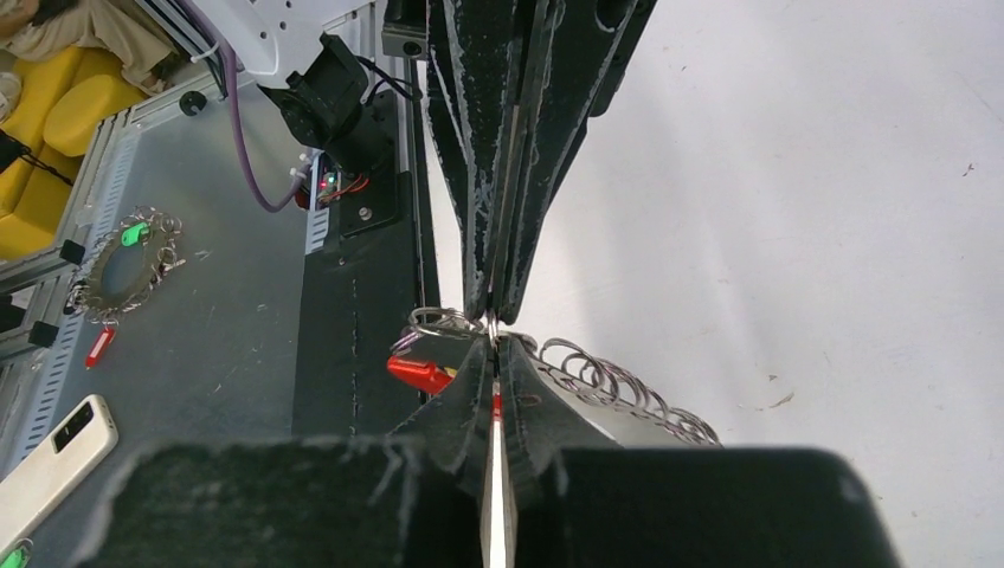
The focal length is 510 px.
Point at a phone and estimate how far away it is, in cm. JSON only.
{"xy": [46, 476], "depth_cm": 52.3}
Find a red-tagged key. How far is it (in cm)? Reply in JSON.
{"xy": [105, 336], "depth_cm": 60.1}
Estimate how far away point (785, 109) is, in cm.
42.9
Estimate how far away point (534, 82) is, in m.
0.118
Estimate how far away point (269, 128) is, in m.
0.680
